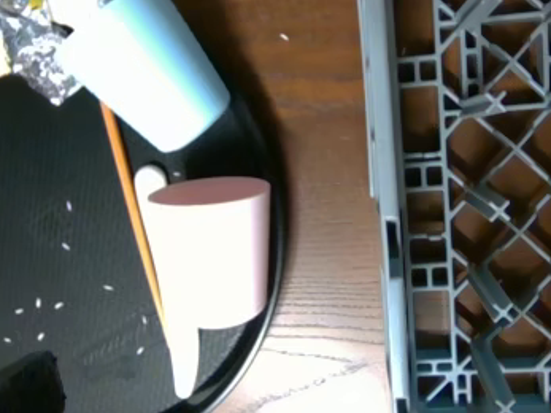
Q1. Sweeping your eyes across from the left edge, would the cup be seen before or after the midpoint?
1: after 2: before
A1. 2

Q2. Would the horizontal pixel coordinate of the centre be smaller than that of the cup?
1: yes 2: no
A2. 2

